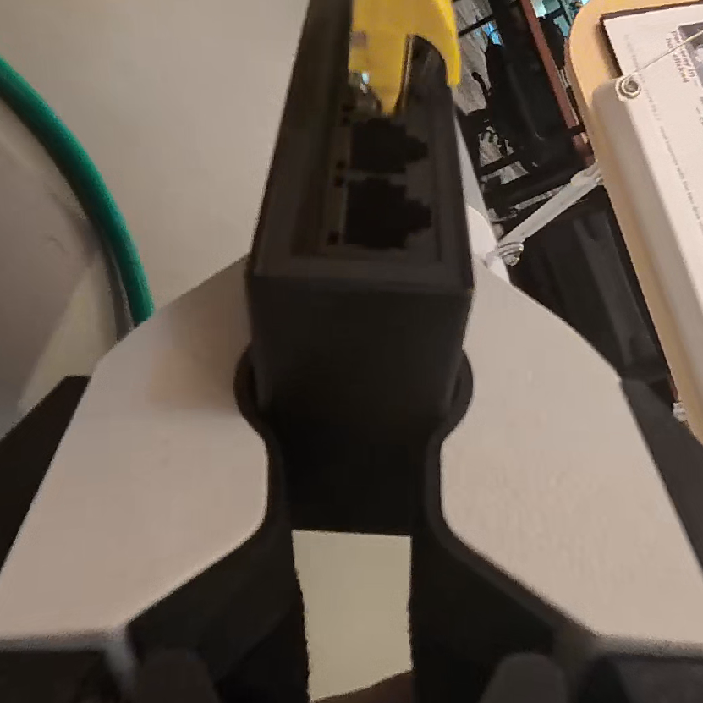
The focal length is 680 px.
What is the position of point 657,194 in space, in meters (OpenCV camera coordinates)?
(0.151, -0.078, 0.331)

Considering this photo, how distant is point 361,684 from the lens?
22.0 centimetres

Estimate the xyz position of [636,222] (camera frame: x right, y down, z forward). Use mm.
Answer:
(148, -68, 350)

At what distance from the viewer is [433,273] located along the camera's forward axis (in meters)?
0.073

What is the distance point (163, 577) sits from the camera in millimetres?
69

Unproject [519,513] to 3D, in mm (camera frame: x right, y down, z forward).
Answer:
(18, 17, 75)

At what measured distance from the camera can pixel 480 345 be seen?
0.326ft

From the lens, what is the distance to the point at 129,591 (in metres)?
0.067

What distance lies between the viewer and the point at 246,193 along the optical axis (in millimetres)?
246

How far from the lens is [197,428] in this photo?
0.280 feet

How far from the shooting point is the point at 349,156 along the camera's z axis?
87mm

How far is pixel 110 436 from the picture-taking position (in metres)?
0.084
